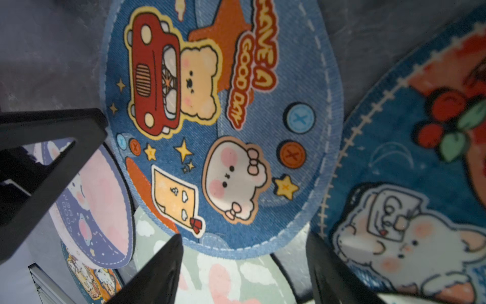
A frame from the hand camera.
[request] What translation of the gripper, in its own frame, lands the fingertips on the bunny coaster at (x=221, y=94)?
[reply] Left: 1.2 centimetres, then up: 7.1 centimetres, then forward: 3.5 centimetres.
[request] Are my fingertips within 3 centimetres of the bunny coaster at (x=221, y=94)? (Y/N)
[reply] N.
